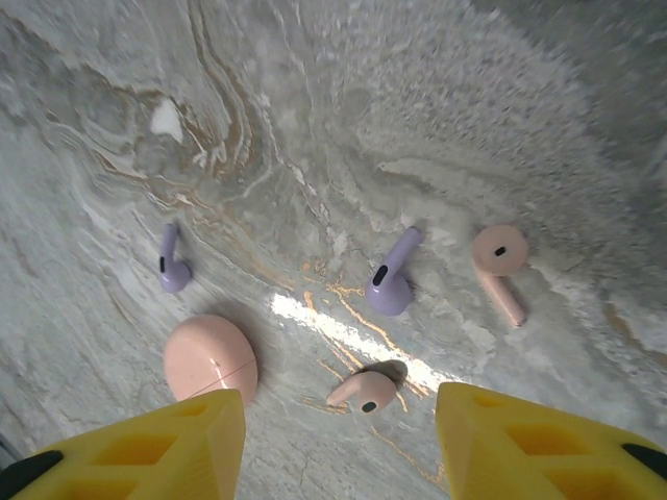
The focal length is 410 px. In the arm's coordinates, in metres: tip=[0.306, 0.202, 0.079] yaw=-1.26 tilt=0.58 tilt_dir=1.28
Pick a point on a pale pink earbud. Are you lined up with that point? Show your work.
Pale pink earbud: pixel (373, 388)
Going straight down, the gripper lands at: (419, 326)
Gap right in the picture ≈ -0.015 m
Gap up in the picture ≈ -0.024 m
Picture right, in the arm's axes = (cos(yaw), sin(yaw)) = (cos(-1.26), sin(-1.26)) = (0.306, -0.952)
Picture up, in the arm's axes = (-sin(yaw), cos(yaw)) = (0.952, 0.306)
Move = gap right × picture right + gap up × picture up = -0.015 × (0.306, -0.952) + (-0.024) × (0.952, 0.306) = (-0.027, 0.007) m
Target = tip + move = (0.306, 0.202) + (-0.027, 0.007) = (0.279, 0.209) m
Length of the move = √((-0.027)² + 0.007²) = 0.028 m
Lined up (within 0.02 m)? 0.028 ≥ 0.02, so no
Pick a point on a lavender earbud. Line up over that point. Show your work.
Lavender earbud: pixel (174, 273)
Going straight down, the gripper lands at: (419, 326)
Gap right in the picture ≈ -0.114 m
Gap up in the picture ≈ 0.014 m
Picture right, in the arm's axes = (cos(yaw), sin(yaw)) = (cos(-1.26), sin(-1.26)) = (0.306, -0.952)
Picture up, in the arm's axes = (-sin(yaw), cos(yaw)) = (0.952, 0.306)
Move = gap right × picture right + gap up × picture up = -0.114 × (0.306, -0.952) + 0.014 × (0.952, 0.306) = (-0.022, 0.113) m
Target = tip + move = (0.306, 0.202) + (-0.022, 0.113) = (0.284, 0.315) m
Length of the move = √((-0.022)² + 0.113²) = 0.115 m
Already lined up (within 0.02 m)? 0.115 ≥ 0.02, so no
